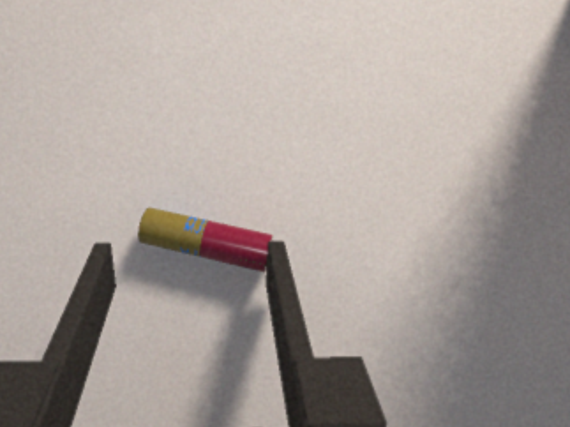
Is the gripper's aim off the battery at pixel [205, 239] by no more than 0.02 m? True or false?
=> True
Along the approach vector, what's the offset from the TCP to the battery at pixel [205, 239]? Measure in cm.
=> About 0.6 cm, forward only.
